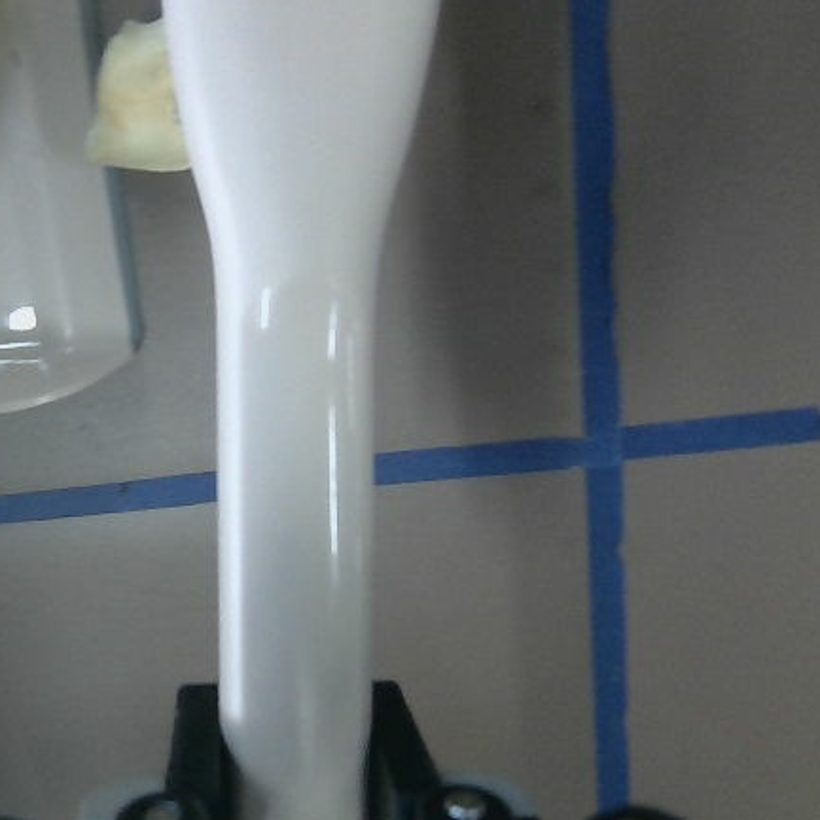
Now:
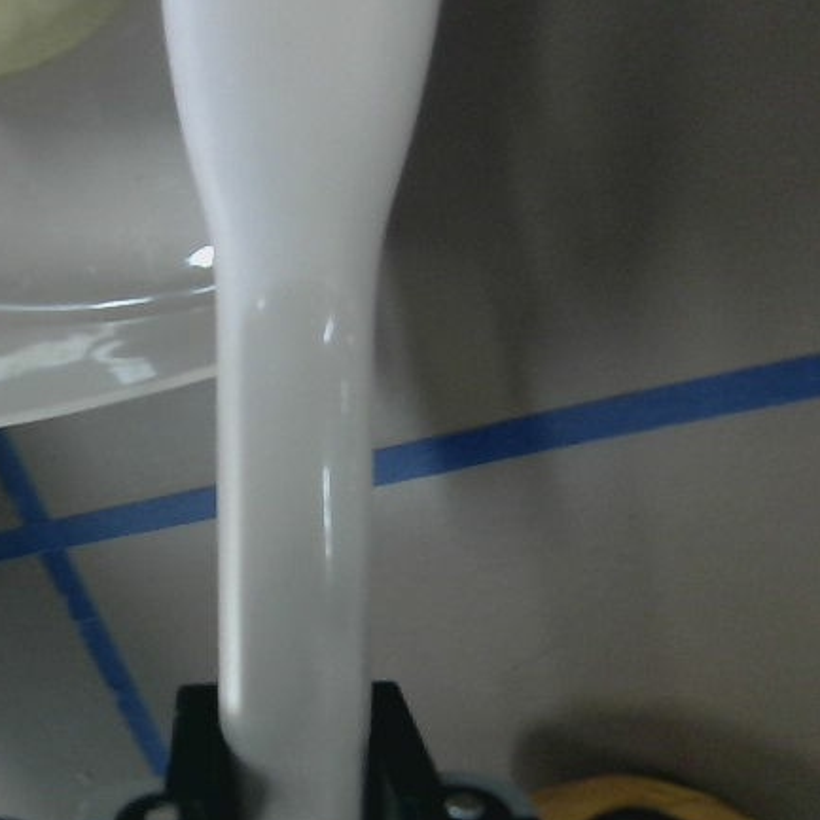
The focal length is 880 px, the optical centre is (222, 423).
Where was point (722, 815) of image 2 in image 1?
hidden
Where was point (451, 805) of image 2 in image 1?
on the gripper
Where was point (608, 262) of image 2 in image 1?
hidden
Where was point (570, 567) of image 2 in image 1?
hidden
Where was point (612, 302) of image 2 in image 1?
hidden
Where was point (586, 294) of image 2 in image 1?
hidden
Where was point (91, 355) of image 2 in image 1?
out of view
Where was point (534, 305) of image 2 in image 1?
hidden
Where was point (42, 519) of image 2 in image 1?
out of view
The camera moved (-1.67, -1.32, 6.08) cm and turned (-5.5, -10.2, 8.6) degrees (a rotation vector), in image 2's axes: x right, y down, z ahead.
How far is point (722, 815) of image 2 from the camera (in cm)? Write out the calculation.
Same point in image 1: hidden, so can't triangulate
Depth by eye ≈ 22.0 cm
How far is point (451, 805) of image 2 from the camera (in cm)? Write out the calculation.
Same point in image 1: it moves with the camera, so can't triangulate
Depth by eye ≈ 11.4 cm
